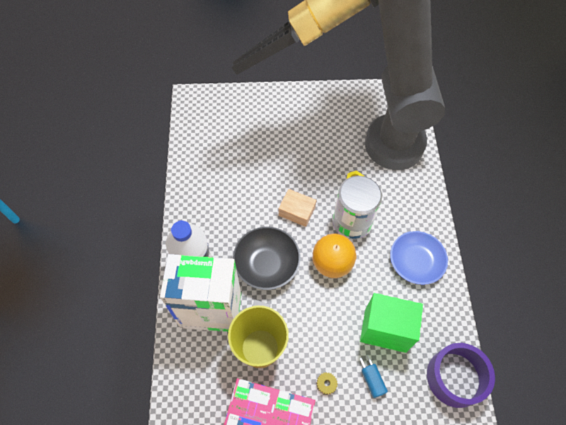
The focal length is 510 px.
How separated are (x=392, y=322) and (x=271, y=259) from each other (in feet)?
0.81

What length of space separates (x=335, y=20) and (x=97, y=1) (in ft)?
6.86

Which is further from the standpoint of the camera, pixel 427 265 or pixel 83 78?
pixel 83 78

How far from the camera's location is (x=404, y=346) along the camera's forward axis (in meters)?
0.81

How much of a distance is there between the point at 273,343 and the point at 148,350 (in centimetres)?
98.0

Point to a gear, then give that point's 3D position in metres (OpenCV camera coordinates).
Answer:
(330, 380), at (0.075, 0.267, 0.815)

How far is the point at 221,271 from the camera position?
0.73m

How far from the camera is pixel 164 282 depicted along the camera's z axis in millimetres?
720

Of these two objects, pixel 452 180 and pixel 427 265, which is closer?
pixel 427 265

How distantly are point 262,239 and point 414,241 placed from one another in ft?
0.91

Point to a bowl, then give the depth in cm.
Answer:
[267, 258], 91.6 cm

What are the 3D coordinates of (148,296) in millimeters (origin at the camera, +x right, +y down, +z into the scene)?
(-470, 292, 1779)

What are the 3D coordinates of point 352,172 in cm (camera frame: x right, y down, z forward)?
(13.4, -7.7, 98.5)

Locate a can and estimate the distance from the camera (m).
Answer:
(356, 207), 0.845 m

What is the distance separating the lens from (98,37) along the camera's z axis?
2.33m

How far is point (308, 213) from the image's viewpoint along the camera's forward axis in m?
0.93

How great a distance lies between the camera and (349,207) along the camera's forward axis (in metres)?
0.84

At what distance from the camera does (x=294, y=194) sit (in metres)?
0.95

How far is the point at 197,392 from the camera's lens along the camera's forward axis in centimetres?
81.5

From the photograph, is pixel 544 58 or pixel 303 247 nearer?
pixel 303 247
